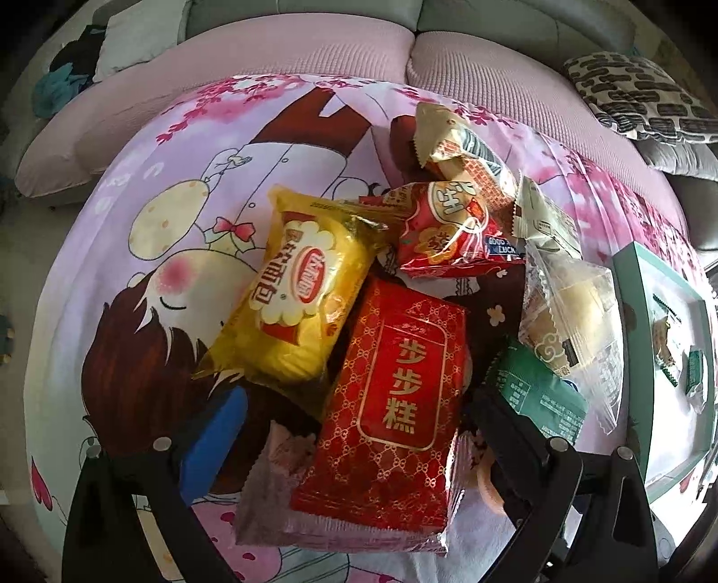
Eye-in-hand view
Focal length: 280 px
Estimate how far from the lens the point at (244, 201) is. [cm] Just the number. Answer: 15.1
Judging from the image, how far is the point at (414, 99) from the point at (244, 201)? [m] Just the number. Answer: 0.206
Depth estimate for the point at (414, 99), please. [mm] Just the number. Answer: 218
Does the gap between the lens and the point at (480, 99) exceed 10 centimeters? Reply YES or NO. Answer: YES
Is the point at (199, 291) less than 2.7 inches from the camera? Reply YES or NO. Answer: NO
